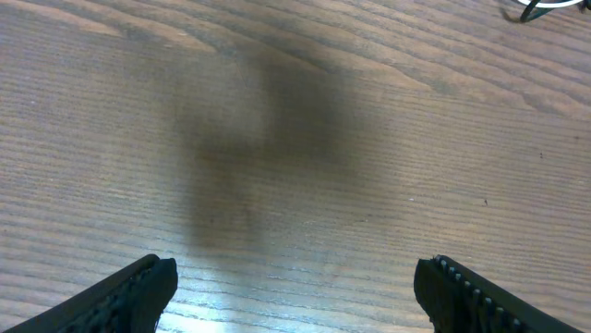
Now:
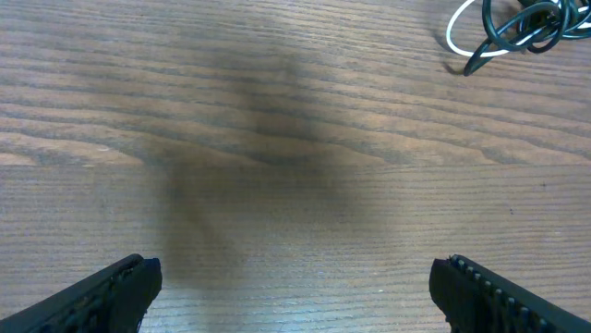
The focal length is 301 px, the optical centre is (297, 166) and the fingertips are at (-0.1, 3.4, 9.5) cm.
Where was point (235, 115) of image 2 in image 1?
[300, 24]
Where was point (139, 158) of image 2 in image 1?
[213, 47]
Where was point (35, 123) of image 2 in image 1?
[125, 1]
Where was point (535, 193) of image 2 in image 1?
[566, 143]
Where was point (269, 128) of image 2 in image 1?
[331, 41]
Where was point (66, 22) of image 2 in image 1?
out of view
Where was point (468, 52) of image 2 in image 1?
[526, 1]
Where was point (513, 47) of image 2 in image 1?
out of view
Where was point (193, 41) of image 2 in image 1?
out of view
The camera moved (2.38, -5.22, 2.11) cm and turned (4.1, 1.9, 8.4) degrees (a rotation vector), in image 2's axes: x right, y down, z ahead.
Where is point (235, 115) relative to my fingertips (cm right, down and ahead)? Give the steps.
Match in image 1: (300, 24)
Lens distortion: small
With the camera's turn undone = (300, 24) rotated by (-4.1, -1.9, -8.4) degrees = (271, 51)
Shift in y = 51 − 115 = -64 px
Pixels from centre = 51 − 166 = -115 px
Depth = (focal length × move down − pixels from centre × move ahead) / shift = (301 × (-5.22) − (-115) × 2.11) / (-64) = (-1571.22 − (-242.65)) / (-64) = -1328.57 / (-64) = 20.8 cm
Right of the camera = (x − centre x) × depth / focal length = (235 − 297) × 20.8 / 301 = -4.3 cm
Down from the camera = (y − centre y) × depth / focal length = (115 − 166) × 20.8 / 301 = -3.5 cm
From the fingertips = (right, down, depth) − fingertips = (-4.3, -3.5, 20.8) − (-0.1, 3.4, 9.5) = (-4.2, -6.9, 11.3) cm
Would the fingertips close on that exact spot? no
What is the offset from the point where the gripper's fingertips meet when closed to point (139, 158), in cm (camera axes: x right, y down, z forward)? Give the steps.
Match in image 1: (213, 47)
Lens distortion: small
With the camera's turn undone = (213, 47) rotated by (-4.1, -1.9, -8.4) degrees = (190, 84)
Shift in y = 84 − 158 = -74 px
Pixels from centre = 84 − 166 = -82 px
Depth = (focal length × move down − pixels from centre × move ahead) / shift = (301 × (-5.22) − (-82) × 2.11) / (-74) = (-1571.22 − (-173.02)) / (-74) = -1398.2 / (-74) = 18.9 cm
Right of the camera = (x − centre x) × depth / focal length = (139 − 297) × 18.9 / 301 = -9.9 cm
Down from the camera = (y − centre y) × depth / focal length = (158 − 166) × 18.9 / 301 = -0.5 cm
From the fingertips = (right, down, depth) − fingertips = (-9.9, -0.5, 18.9) − (-0.1, 3.4, 9.5) = (-9.8, -3.9, 9.4) cm
Would the fingertips close on that exact spot? no
